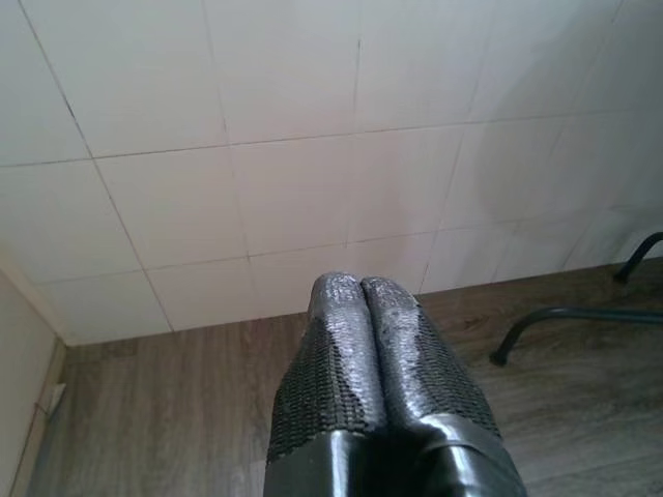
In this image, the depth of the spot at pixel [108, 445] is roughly 74.2 centimeters.
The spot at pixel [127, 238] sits 70.3 centimeters from the camera.
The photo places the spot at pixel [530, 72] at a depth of 64.3 centimeters.
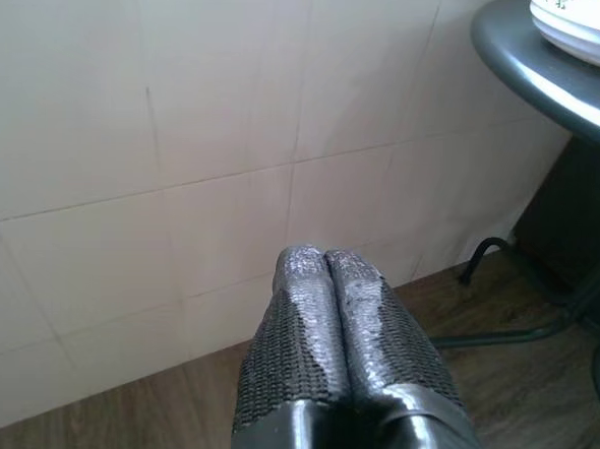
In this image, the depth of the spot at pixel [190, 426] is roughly 75.4 centimeters.
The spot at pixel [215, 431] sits 75.3 centimeters from the camera.
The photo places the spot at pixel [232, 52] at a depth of 46.4 centimeters.
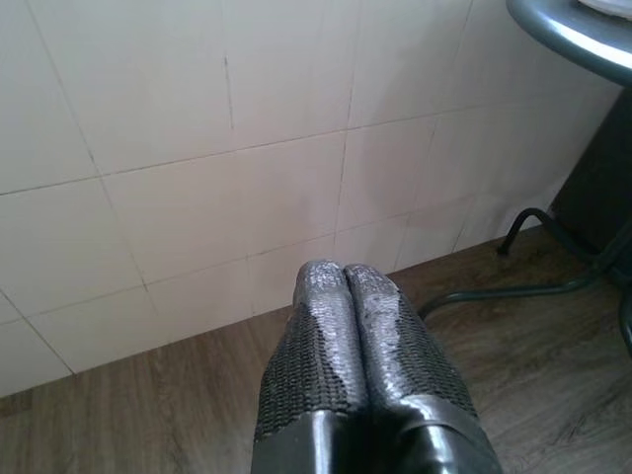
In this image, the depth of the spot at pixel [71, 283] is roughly 64.7 centimeters.
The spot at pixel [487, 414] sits 79.7 centimeters from the camera.
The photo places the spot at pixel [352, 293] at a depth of 7.6 centimeters.
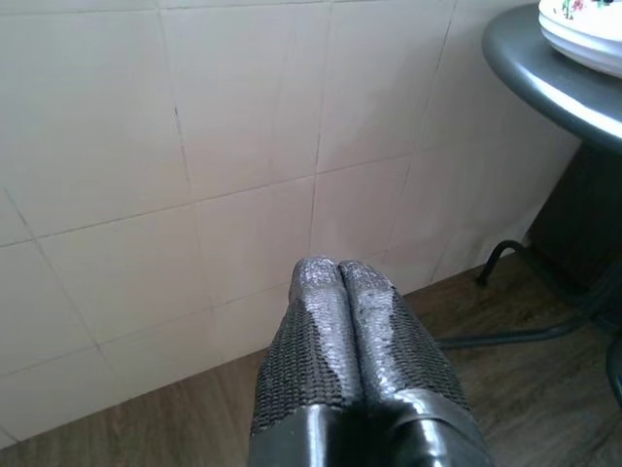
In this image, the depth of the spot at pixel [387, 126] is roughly 62.0 centimeters.
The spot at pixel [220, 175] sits 53.5 centimeters from the camera.
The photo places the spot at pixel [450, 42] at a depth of 56.7 centimeters.
